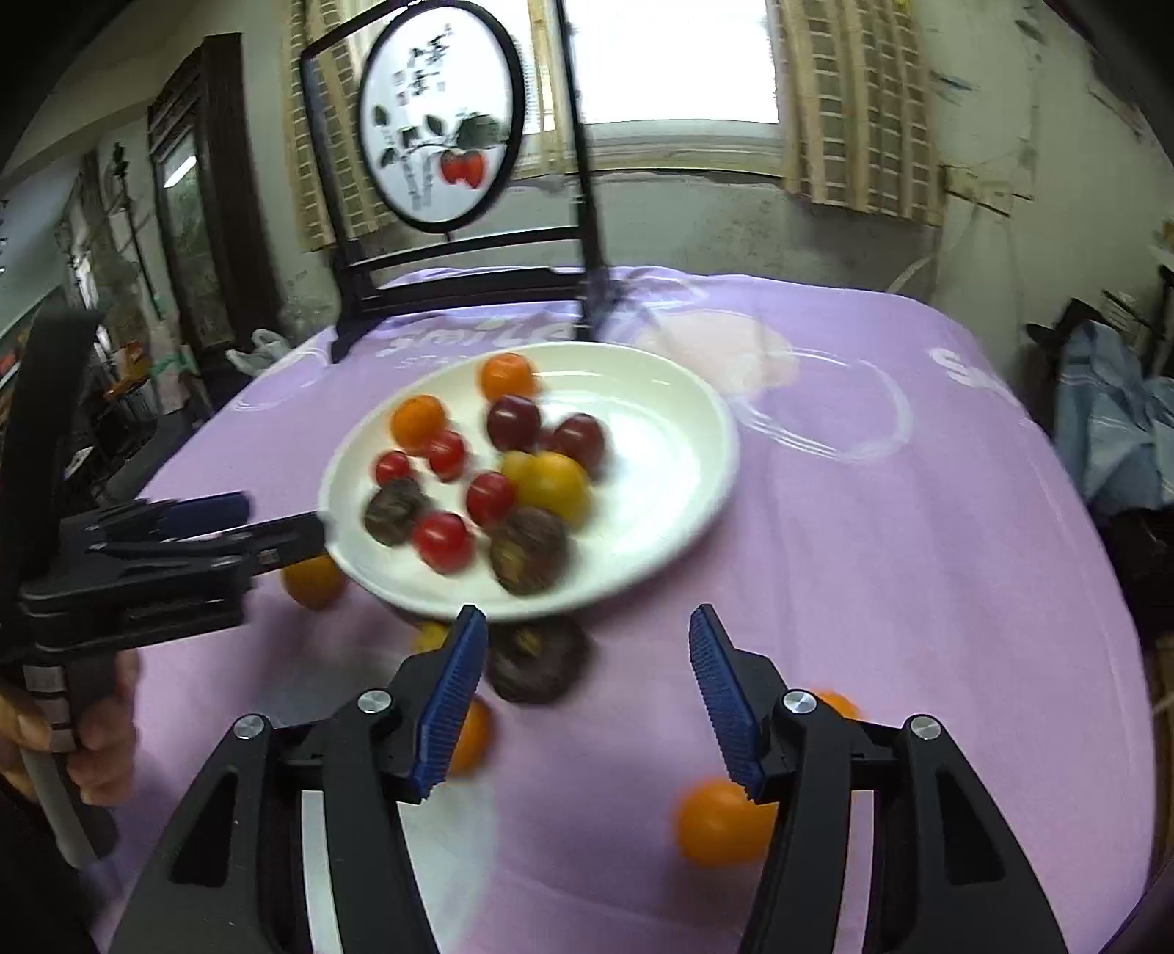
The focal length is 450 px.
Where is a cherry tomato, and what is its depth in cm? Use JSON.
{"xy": [442, 538], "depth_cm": 21.5}
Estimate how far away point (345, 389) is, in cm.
42.1
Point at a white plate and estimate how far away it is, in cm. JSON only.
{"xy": [670, 465], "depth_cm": 27.0}
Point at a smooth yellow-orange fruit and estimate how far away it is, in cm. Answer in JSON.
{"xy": [315, 581], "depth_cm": 21.4}
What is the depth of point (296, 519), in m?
0.151
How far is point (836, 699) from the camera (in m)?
0.135
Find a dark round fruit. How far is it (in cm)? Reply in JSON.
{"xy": [511, 422], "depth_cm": 27.3}
